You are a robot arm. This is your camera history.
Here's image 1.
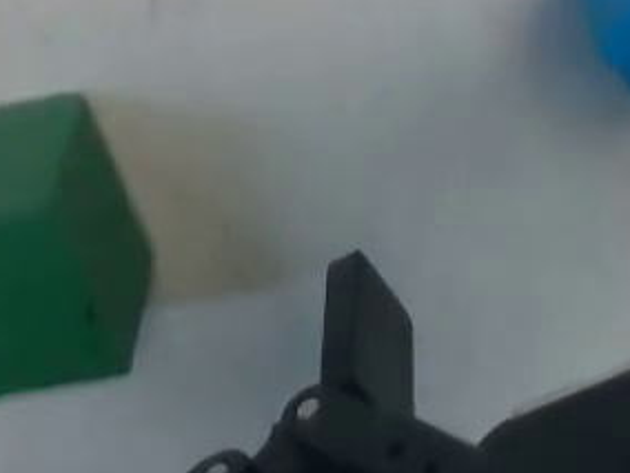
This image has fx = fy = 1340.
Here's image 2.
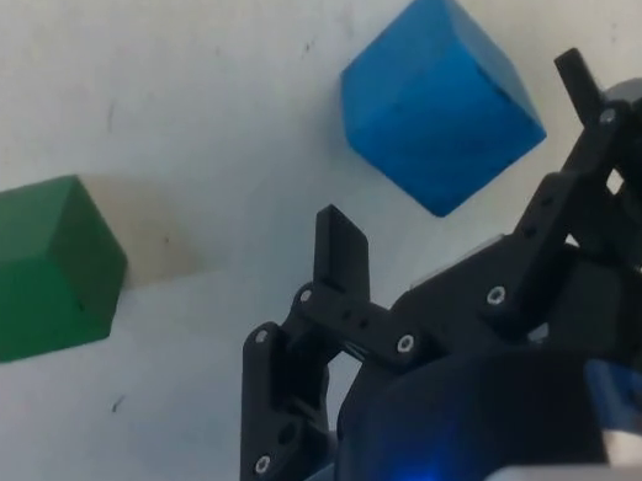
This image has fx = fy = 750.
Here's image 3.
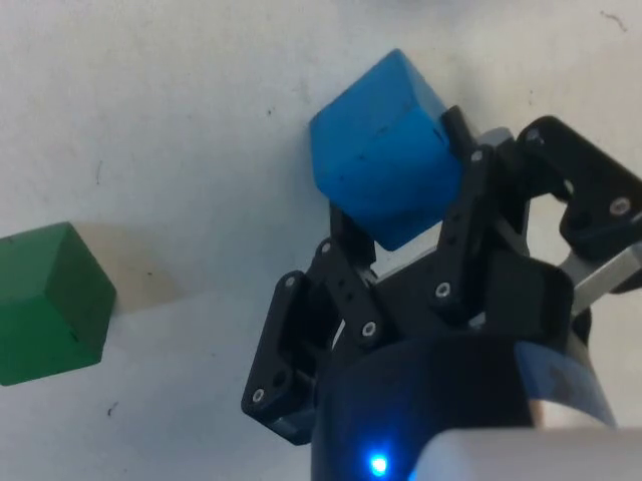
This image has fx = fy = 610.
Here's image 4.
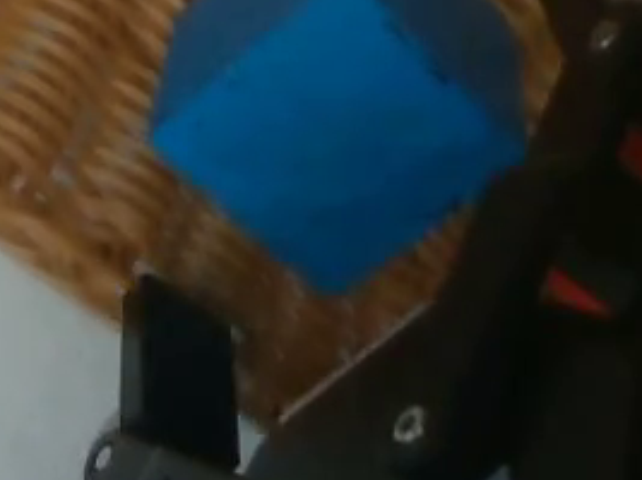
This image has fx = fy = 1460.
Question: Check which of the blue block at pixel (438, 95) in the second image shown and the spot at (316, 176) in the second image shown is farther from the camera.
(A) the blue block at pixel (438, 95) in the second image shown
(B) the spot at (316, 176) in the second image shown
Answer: B

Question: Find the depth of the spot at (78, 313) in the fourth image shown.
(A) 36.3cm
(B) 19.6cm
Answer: A

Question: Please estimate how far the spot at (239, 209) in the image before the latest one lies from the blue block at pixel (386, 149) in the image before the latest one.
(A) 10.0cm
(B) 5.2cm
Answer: A

